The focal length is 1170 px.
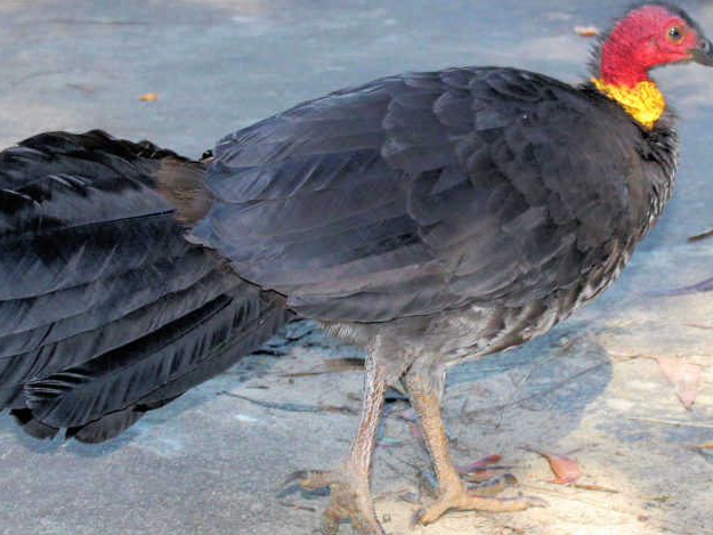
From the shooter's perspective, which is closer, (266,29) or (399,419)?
(399,419)

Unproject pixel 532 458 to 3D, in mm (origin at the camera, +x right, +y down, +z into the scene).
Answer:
(572, 620, 3787)

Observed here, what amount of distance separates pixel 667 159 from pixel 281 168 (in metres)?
1.31

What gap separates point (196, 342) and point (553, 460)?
124 cm

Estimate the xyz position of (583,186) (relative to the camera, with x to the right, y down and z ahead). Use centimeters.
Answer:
(65, -23, 335)

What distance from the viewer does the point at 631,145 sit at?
357 centimetres

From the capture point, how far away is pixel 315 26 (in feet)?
27.8

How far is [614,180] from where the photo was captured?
3430 millimetres

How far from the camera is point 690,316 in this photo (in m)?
4.53

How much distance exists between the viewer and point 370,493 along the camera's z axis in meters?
3.40

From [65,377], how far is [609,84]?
2012 millimetres

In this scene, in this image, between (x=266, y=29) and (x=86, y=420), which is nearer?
(x=86, y=420)

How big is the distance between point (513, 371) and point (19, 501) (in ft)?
5.98

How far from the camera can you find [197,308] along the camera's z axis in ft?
10.8

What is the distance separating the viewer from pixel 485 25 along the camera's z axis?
8298 mm

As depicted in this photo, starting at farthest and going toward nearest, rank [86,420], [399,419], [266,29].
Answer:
[266,29]
[399,419]
[86,420]

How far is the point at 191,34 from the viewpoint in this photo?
8.33 metres

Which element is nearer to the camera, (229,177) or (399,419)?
(229,177)

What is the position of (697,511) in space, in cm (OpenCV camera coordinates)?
(100, 71, 338)

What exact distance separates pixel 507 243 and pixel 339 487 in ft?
2.81

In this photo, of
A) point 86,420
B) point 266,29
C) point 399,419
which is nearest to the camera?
point 86,420

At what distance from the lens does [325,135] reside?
3280mm

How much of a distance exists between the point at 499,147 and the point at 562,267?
0.39 meters
